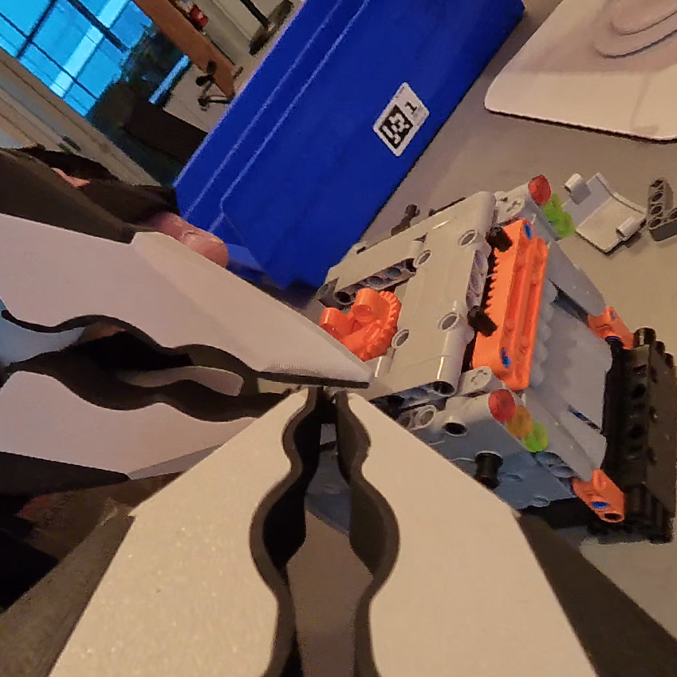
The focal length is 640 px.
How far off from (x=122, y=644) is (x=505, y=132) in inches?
17.32

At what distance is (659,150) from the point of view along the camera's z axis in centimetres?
33.1

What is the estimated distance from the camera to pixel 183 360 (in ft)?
0.705

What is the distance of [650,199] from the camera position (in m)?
0.302

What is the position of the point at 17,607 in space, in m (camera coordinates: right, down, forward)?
(-0.040, 0.033, 0.073)

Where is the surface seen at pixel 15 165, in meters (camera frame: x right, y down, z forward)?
(-0.076, -0.038, 0.159)

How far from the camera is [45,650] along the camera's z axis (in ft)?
0.221

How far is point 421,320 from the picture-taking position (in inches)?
7.45

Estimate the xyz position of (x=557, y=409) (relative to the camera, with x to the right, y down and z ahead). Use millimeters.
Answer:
(66, 24, 195)

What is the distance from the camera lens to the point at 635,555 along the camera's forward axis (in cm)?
20.6

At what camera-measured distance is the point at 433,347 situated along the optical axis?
17.8 centimetres

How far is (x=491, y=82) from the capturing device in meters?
0.516

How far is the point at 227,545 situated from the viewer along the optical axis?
0.278 feet
